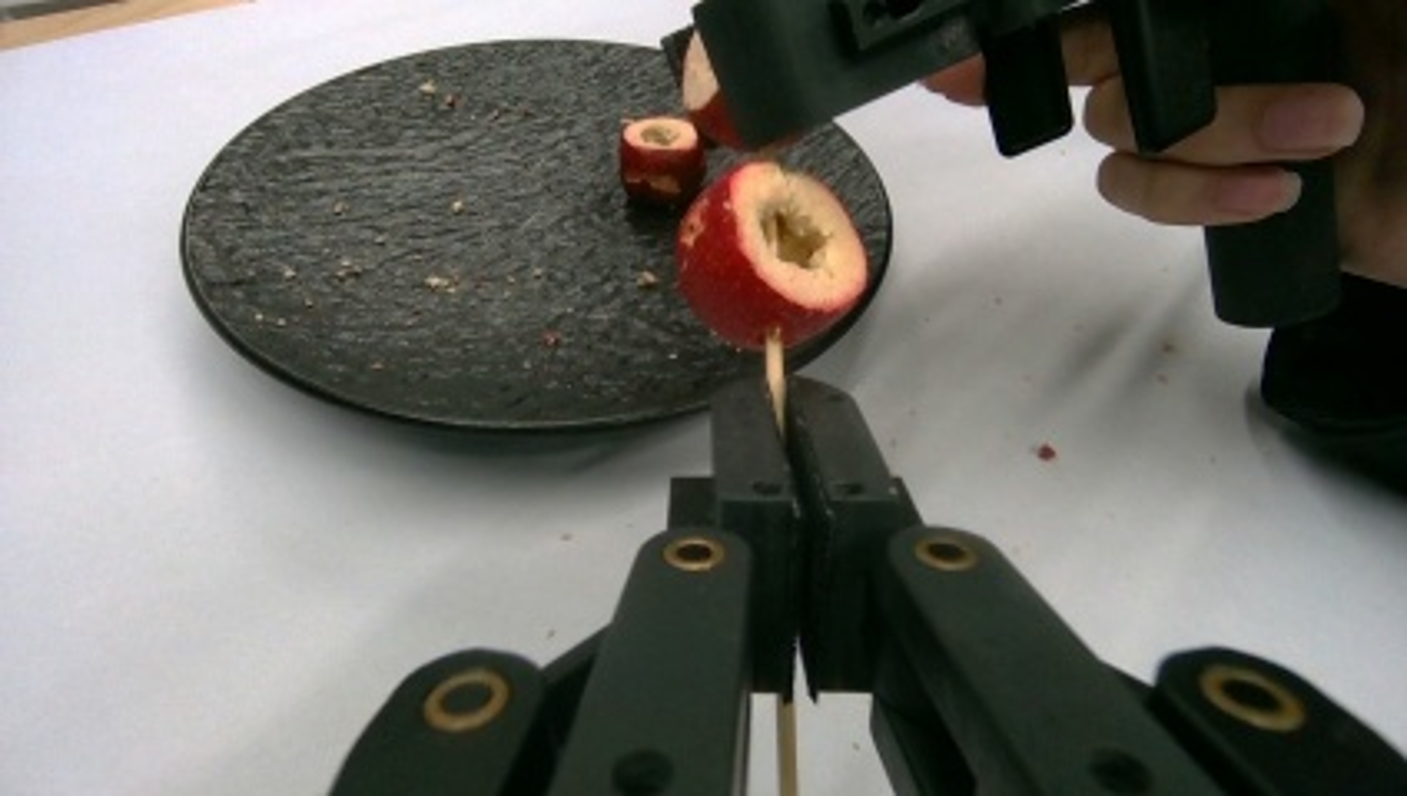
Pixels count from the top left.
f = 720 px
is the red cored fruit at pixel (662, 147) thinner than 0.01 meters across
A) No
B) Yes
A
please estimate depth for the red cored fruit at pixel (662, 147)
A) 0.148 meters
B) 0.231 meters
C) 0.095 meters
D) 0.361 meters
B
